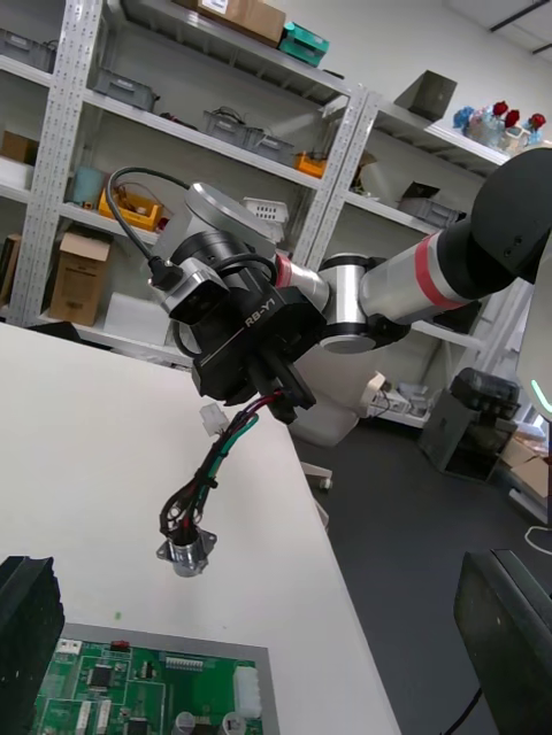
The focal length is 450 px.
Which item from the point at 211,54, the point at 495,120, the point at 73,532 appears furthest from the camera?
the point at 495,120

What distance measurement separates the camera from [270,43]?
254.3 cm

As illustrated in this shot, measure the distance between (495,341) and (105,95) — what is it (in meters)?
2.978

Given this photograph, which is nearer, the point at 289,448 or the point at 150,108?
the point at 289,448

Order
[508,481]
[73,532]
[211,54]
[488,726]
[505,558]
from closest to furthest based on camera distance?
[505,558], [73,532], [488,726], [211,54], [508,481]

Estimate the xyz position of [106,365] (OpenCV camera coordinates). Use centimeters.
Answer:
(-35.9, 0.0, 97.7)

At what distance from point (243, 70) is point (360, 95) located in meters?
0.775

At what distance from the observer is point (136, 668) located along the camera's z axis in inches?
9.83

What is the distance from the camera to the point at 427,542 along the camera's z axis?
226.8cm

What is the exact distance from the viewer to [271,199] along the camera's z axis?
3007 millimetres

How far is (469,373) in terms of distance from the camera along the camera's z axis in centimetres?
310.6

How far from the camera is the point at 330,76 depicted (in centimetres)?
266.6

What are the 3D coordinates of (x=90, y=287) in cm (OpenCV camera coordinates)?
(-104.8, -45.1, 259.3)

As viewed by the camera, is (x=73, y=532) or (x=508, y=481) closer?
(x=73, y=532)

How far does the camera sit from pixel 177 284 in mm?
317

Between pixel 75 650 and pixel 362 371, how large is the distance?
5.741ft

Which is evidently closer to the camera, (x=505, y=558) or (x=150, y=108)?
(x=505, y=558)

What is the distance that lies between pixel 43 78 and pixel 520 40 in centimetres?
302.9

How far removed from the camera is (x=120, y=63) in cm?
270.7

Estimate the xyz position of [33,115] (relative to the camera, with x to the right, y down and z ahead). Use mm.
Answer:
(-1406, -1483, 2635)

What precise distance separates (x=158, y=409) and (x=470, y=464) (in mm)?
2838

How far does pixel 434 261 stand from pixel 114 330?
8.243 feet

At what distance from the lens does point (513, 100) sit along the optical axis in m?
3.113
